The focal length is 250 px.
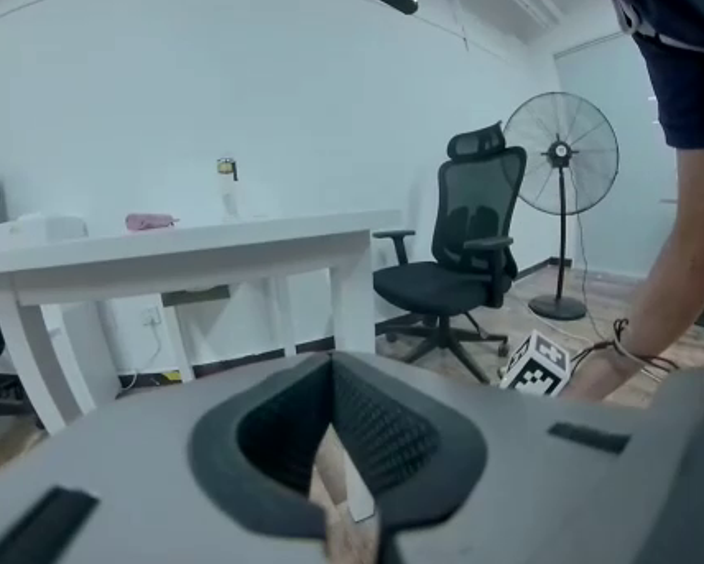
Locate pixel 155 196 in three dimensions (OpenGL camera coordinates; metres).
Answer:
(-0.837, 0.335, -0.822)

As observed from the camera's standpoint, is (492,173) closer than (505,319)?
Yes

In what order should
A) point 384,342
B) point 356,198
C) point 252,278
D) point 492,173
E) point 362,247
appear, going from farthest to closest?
point 384,342 > point 356,198 > point 492,173 > point 362,247 > point 252,278

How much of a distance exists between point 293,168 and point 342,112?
1.369ft

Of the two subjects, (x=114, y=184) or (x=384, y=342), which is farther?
(x=384, y=342)

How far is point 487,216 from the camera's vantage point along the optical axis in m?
1.051

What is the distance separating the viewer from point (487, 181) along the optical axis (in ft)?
3.425

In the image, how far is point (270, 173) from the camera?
1.020m

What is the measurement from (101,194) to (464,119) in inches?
87.69

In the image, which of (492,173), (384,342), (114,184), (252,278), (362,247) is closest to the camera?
(252,278)

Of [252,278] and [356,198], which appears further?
[356,198]

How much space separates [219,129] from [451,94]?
155.7 cm

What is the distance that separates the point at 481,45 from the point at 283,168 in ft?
6.999

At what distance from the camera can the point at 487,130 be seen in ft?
3.351

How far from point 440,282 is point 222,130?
1150 mm

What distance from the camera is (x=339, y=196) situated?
1201 mm

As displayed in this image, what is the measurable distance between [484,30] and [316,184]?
2.300 meters

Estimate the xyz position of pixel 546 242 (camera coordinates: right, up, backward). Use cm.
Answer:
(214.8, 34.6, -236.1)

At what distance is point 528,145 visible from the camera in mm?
1278

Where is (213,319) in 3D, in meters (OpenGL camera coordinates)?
(-0.633, -0.194, -1.054)

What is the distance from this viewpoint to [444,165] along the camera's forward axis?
1.276 m

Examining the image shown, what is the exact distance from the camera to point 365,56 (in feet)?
3.458

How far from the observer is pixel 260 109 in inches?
36.00
